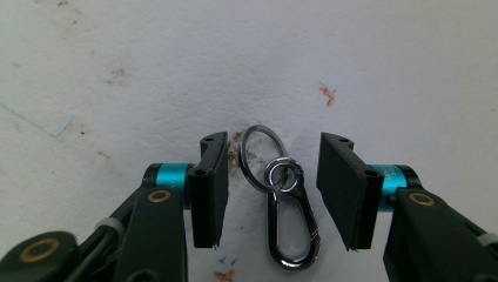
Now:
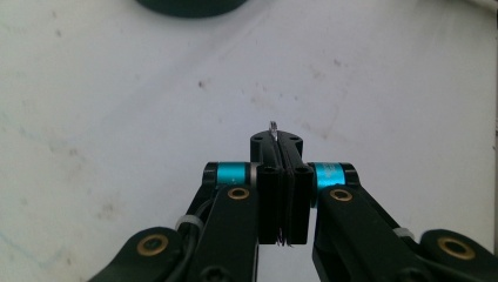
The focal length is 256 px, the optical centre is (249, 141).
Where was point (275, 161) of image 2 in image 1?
on the gripper
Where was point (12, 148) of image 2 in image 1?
out of view
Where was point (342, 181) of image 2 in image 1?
on the gripper
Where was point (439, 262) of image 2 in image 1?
on the gripper
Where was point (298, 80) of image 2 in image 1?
out of view
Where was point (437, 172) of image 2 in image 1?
out of view
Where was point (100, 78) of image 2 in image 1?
out of view
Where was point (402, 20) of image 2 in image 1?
out of view
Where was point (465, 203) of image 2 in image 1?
out of view
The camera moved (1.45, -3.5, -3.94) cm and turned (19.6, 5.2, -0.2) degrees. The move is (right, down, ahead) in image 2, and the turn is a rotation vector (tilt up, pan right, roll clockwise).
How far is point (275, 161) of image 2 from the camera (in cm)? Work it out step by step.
In image 1: it moves with the camera, so can't triangulate
Depth by eye ≈ 9.1 cm
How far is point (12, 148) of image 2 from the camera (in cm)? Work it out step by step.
In image 1: out of view, so can't triangulate
Depth by eye ≈ 18.3 cm
